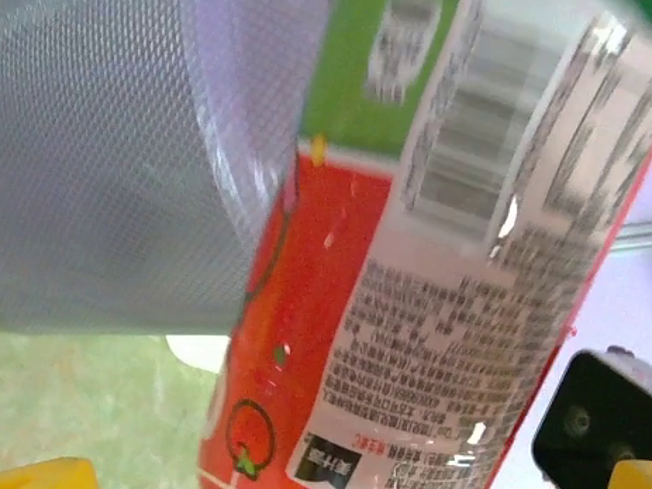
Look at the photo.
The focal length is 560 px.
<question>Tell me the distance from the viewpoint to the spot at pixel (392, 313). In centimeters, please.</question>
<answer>9.2 centimeters.</answer>
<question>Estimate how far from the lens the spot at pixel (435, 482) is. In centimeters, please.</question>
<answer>10.1 centimeters.</answer>
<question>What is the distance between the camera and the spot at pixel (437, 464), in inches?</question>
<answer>3.9 inches.</answer>
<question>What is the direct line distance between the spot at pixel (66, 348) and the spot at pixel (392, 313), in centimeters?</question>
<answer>36.0 centimeters.</answer>
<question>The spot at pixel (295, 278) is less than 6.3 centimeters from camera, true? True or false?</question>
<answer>False.</answer>
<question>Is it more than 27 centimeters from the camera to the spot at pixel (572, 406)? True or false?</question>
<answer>False.</answer>
